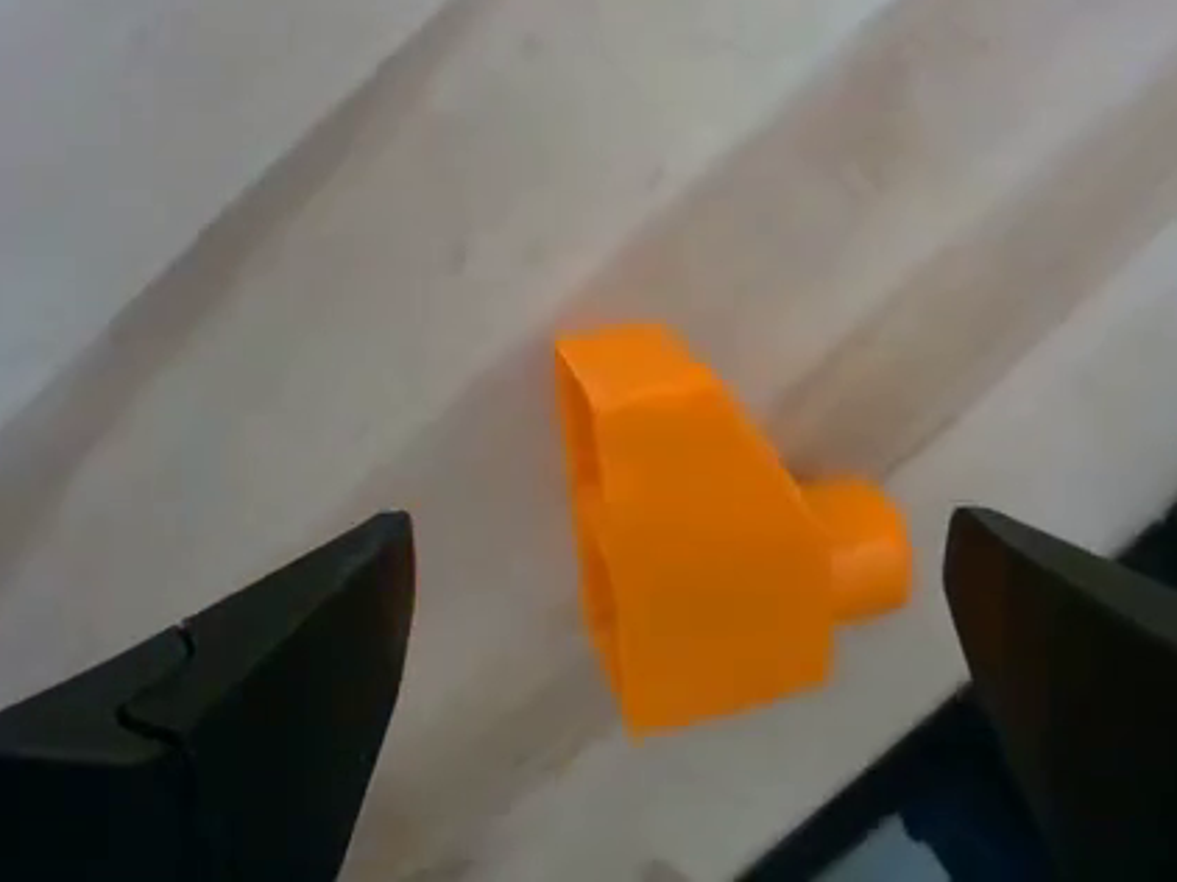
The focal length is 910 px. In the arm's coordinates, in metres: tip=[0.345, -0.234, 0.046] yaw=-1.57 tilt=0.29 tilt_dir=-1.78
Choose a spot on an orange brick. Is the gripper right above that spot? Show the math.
Orange brick: at (698, 562)
Going straight down, the gripper lands at: (627, 453)
Offset right in the image ≈ 0.012 m
Offset up in the image ≈ -0.021 m
Image right, in the arm's axes = (cos(yaw), sin(yaw)) = (cos(-1.57), sin(-1.57)) = (0.001, -1.000)
Image up, in the arm's axes = (-sin(yaw), cos(yaw)) = (1.000, 0.001)
Move = offset right * image right + offset up * image up = 0.012 * (0.001, -1.000) + (-0.021) * (1.000, 0.001) = (-0.021, -0.012) m
New position = tip + move = (0.345, -0.234) + (-0.021, -0.012) = (0.324, -0.246) m
Distance to move = sqrt((-0.021)^2 + (-0.012)^2) = 0.024 m
Lined up (within 0.02 m)? 0.024 >= 0.02, so no
